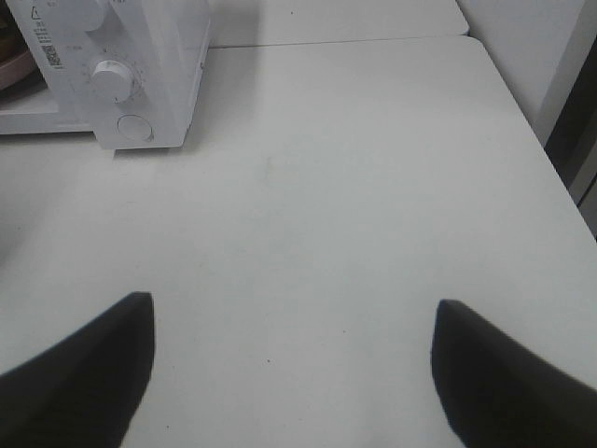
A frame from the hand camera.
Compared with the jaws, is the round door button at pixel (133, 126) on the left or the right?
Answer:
Looks like left.
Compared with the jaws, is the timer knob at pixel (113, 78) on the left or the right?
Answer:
Looks like left.
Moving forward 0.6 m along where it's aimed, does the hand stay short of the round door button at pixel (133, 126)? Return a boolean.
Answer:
false
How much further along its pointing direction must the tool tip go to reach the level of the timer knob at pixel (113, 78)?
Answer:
Still 0.359 m.
